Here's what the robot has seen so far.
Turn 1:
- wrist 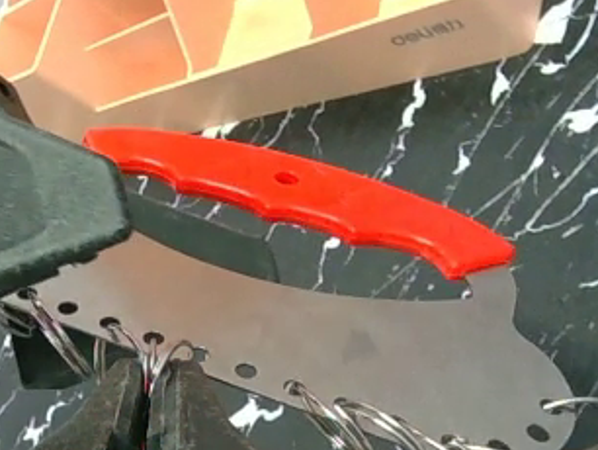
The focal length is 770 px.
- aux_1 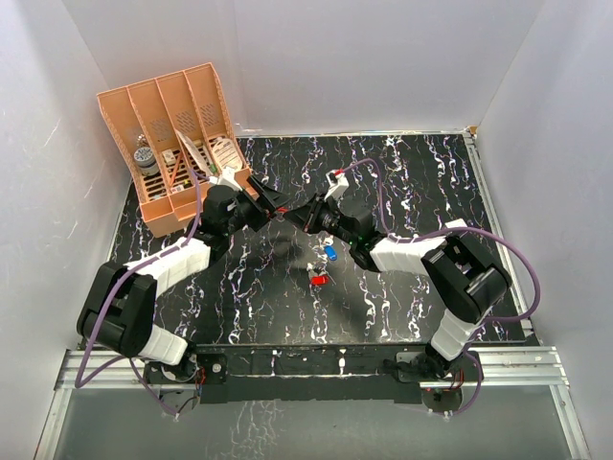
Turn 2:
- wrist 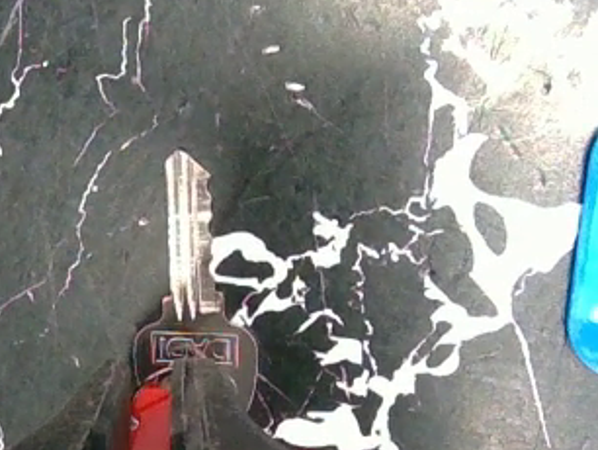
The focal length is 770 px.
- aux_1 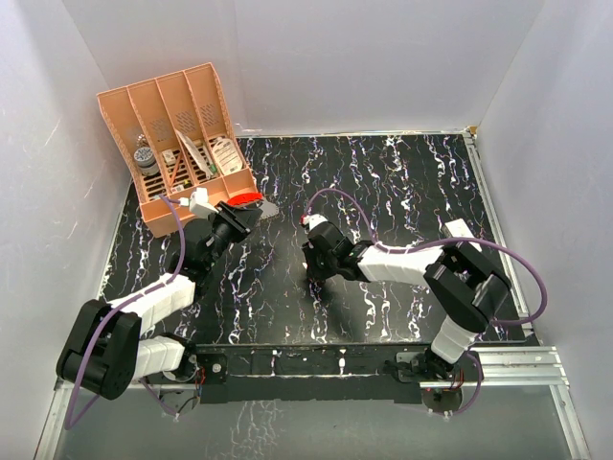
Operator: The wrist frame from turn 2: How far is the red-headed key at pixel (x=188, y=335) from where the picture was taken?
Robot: 14.9 centimeters.
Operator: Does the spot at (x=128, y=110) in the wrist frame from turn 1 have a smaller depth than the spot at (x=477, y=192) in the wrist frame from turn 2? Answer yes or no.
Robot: No.
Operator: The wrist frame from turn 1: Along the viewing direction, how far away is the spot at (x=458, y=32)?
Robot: 31.8 centimeters.
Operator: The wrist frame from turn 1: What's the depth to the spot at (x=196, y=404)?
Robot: 11.2 centimeters.
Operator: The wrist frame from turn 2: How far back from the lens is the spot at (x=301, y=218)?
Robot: 14.6 centimeters.
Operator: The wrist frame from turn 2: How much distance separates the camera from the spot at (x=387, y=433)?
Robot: 15.1 centimeters.
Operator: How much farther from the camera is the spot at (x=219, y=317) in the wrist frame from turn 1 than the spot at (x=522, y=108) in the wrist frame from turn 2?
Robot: 2.5 centimeters.
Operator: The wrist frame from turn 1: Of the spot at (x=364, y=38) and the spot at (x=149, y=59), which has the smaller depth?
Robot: The spot at (x=364, y=38).
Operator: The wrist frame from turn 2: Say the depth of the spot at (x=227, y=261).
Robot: 14.8 centimeters.
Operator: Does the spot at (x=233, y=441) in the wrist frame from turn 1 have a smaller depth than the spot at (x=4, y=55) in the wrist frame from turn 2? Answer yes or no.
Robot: Yes.
